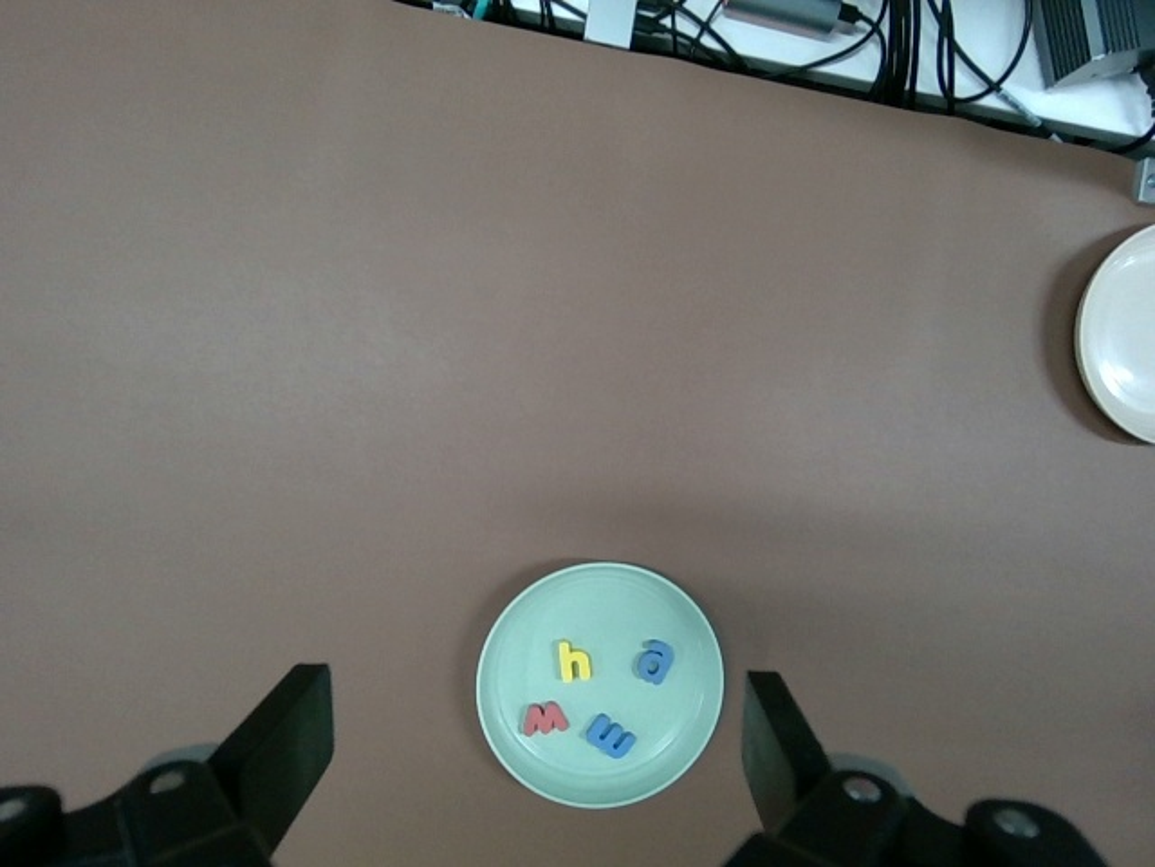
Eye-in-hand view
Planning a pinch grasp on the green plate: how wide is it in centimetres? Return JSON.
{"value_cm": 19.8}
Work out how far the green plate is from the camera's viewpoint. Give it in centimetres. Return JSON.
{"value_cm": 57.3}
